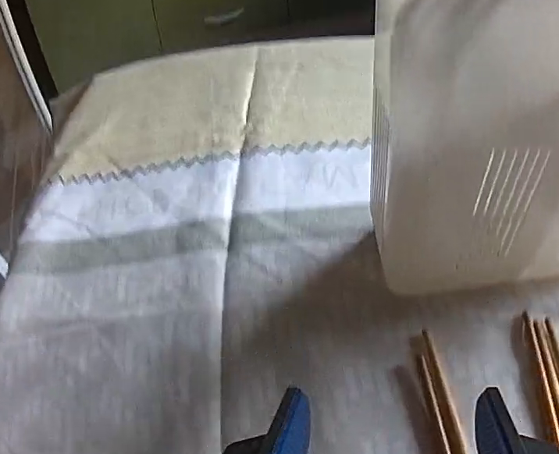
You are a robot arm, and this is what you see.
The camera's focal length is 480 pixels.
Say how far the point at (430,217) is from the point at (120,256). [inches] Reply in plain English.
Taking depth into account, the point at (430,217) and the point at (120,256) are 6.9 in apart.
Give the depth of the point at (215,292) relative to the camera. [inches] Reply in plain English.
From the lens, the point at (215,292) is about 9.5 in away.
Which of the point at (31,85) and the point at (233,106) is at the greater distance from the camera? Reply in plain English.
Between the point at (31,85) and the point at (233,106), the greater distance from the camera belongs to the point at (31,85).
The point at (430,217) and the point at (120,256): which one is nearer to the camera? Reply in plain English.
Of the point at (430,217) and the point at (120,256), the shallower in depth is the point at (430,217).
